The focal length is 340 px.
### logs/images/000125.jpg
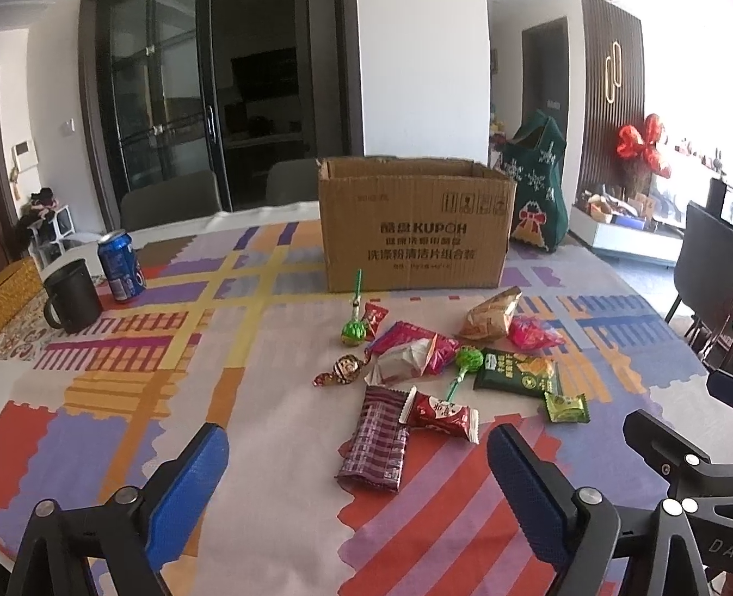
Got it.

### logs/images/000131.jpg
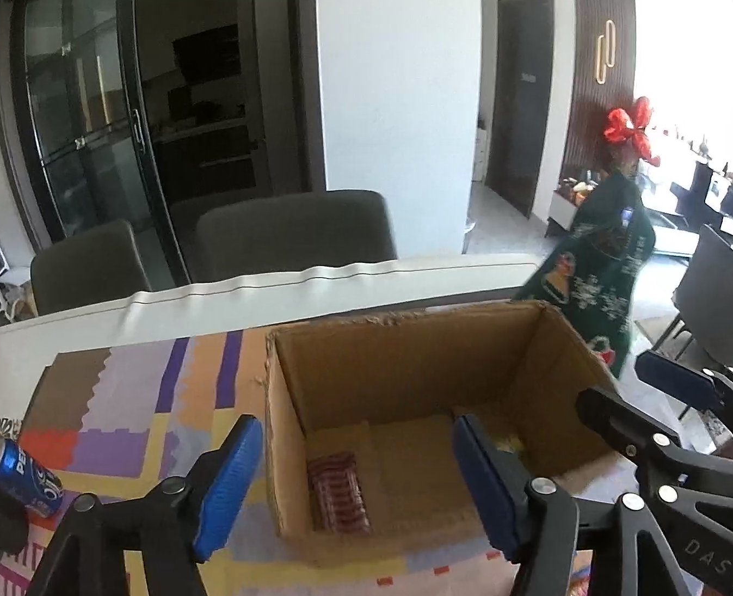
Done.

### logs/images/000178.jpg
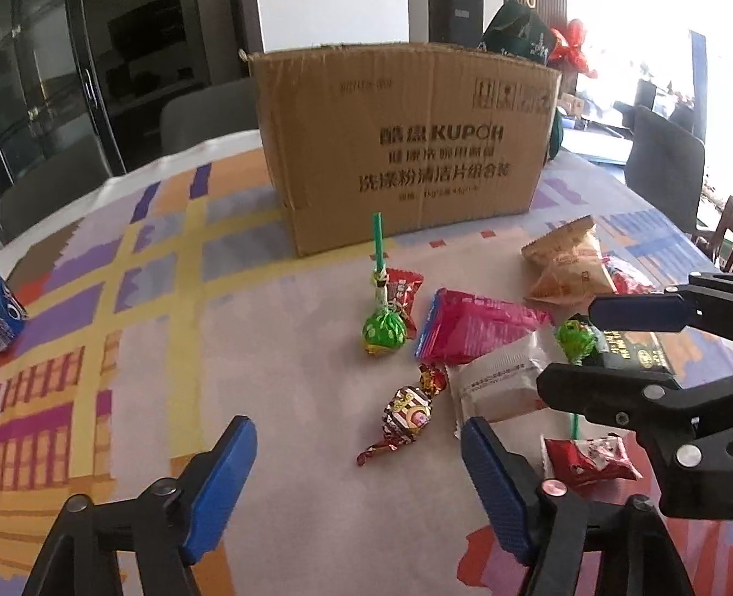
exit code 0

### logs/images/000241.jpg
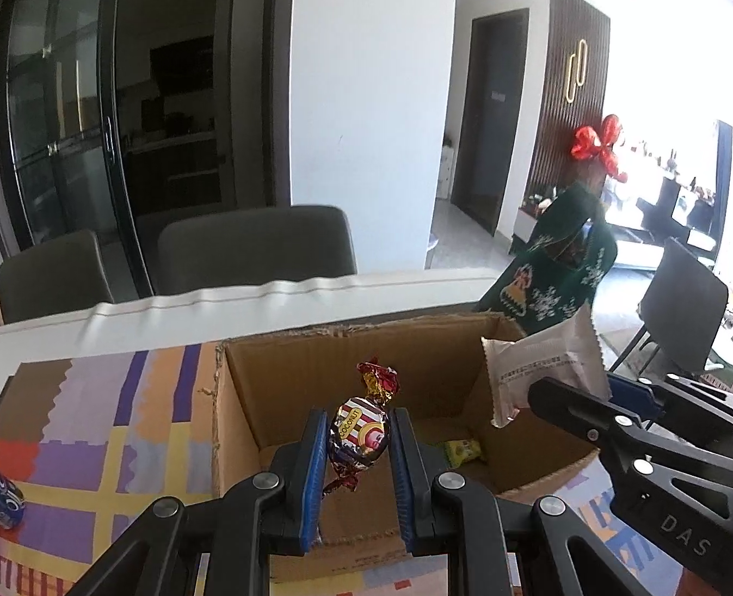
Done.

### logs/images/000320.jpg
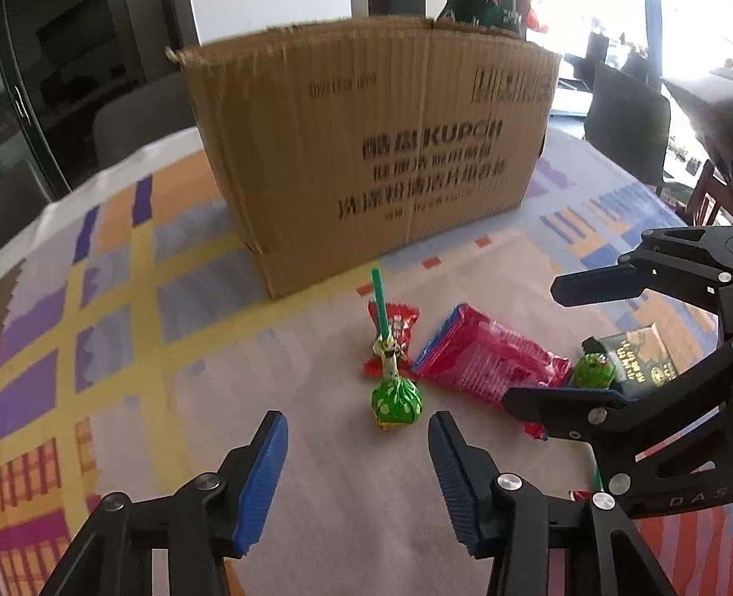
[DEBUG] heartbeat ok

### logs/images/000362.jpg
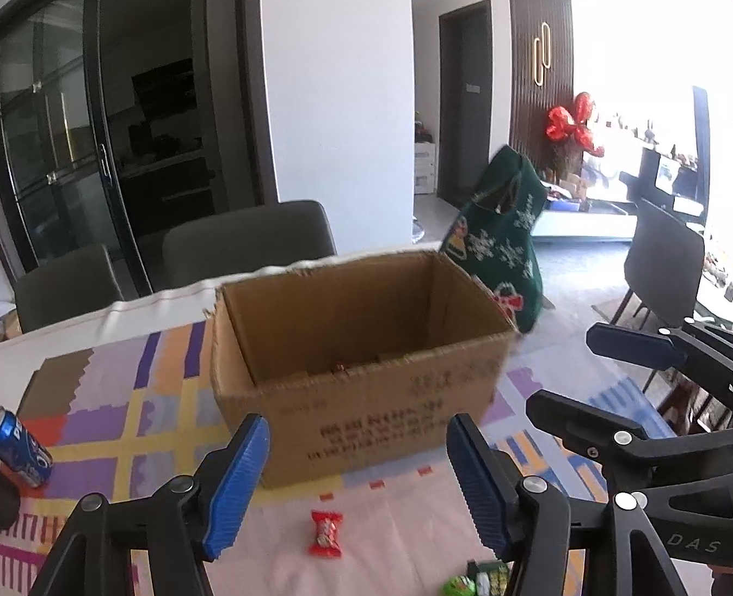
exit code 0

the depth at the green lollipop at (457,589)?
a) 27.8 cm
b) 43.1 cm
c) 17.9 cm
c) 17.9 cm
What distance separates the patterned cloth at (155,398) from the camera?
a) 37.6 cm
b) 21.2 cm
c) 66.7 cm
a) 37.6 cm
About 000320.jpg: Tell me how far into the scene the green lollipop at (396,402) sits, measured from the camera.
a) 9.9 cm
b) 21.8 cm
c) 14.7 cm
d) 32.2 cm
c) 14.7 cm
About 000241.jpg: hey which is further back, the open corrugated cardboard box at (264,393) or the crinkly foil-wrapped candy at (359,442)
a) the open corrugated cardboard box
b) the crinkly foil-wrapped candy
a) the open corrugated cardboard box
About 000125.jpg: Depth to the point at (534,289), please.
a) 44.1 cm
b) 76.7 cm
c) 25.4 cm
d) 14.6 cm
a) 44.1 cm
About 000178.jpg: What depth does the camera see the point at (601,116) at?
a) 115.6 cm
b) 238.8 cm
b) 238.8 cm
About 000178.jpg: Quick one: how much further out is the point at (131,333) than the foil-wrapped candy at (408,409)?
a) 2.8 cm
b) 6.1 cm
b) 6.1 cm
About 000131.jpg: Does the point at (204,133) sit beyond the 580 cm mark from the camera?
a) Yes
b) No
b) No
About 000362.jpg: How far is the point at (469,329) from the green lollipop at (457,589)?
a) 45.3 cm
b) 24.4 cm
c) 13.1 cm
b) 24.4 cm
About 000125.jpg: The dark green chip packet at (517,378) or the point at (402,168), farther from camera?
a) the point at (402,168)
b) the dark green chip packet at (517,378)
a) the point at (402,168)
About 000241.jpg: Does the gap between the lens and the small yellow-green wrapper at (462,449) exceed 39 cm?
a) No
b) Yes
a) No
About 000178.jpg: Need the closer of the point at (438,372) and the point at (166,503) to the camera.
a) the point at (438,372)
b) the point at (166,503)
b) the point at (166,503)
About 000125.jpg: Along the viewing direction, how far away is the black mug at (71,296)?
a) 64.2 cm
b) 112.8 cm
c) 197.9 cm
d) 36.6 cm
d) 36.6 cm
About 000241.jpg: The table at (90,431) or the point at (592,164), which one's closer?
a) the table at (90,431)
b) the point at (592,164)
a) the table at (90,431)
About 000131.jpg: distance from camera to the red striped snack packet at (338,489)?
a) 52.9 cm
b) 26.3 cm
b) 26.3 cm
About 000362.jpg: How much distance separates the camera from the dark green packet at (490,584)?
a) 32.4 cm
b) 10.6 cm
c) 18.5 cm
c) 18.5 cm
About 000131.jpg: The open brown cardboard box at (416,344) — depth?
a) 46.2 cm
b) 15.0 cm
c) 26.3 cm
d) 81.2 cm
c) 26.3 cm
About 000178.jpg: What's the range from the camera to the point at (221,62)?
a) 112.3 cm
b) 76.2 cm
a) 112.3 cm
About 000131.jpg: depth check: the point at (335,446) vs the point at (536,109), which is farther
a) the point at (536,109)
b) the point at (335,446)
a) the point at (536,109)
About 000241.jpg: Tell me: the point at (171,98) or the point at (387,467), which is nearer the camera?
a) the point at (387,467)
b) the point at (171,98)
a) the point at (387,467)
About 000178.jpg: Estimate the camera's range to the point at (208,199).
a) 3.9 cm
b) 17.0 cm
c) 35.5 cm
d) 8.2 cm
c) 35.5 cm
